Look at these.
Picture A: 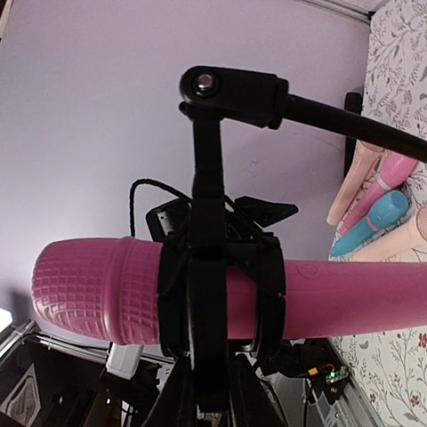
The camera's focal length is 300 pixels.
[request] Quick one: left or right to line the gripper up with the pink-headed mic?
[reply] Right
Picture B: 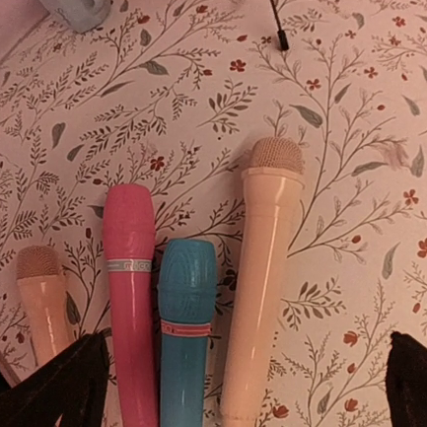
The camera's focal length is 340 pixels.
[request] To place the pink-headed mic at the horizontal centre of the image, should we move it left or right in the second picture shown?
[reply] Right
